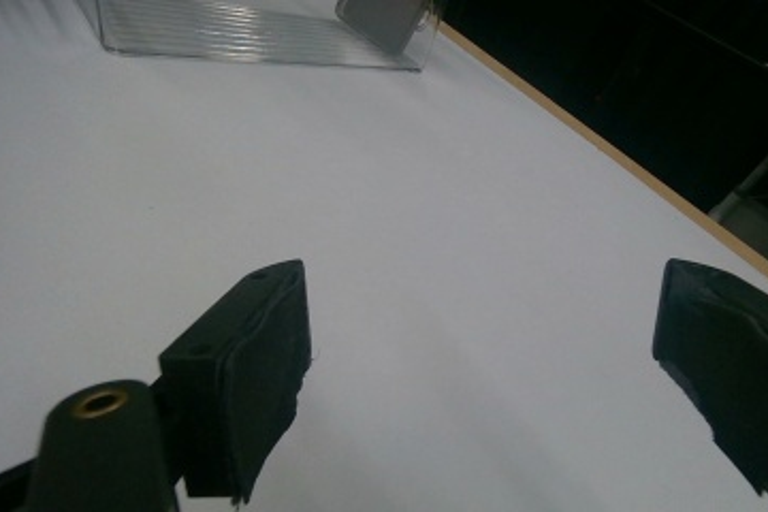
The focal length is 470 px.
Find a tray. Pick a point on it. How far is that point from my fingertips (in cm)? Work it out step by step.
Where the fingertips would meet: at (477, 283), depth ≈ 11.2 cm
Tray: at (246, 33), depth ≈ 35.3 cm
Ahead = object depth − fingertip depth = 35.3 − 11.2 = 24.1 cm
Right of the fingertips ≈ -15.7 cm
Down from the fingertips ≈ -17.7 cm
Total distance = √(ahead² + right² + down²) = √(24.1² + (-15.7)² + (-17.7)²) = 33.8 cm
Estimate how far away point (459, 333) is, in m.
0.21
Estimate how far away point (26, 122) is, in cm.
21.1
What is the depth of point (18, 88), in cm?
22.5
